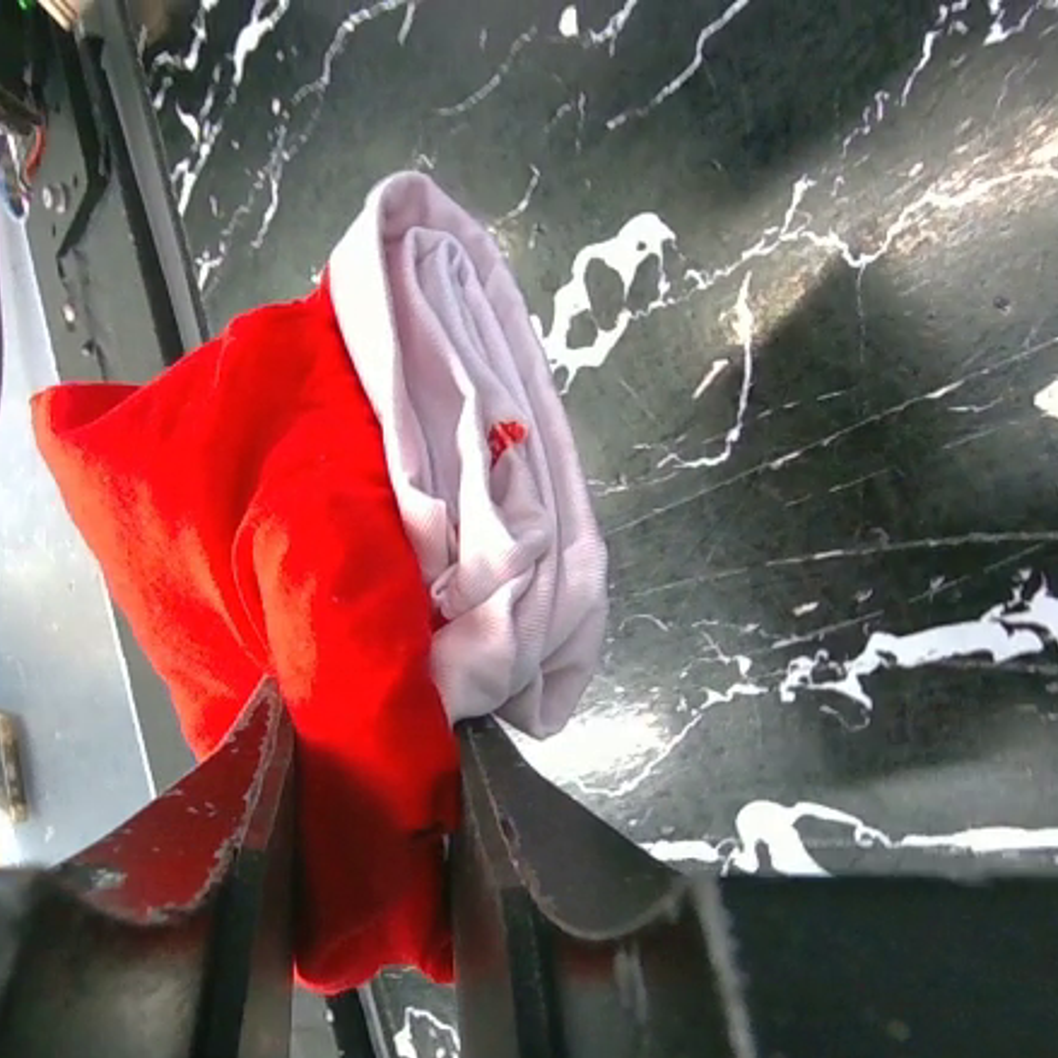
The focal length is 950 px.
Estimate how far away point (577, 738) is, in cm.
24.3
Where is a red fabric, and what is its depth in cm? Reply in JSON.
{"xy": [225, 488], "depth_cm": 13.8}
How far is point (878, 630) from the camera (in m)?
0.176
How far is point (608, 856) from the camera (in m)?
0.081
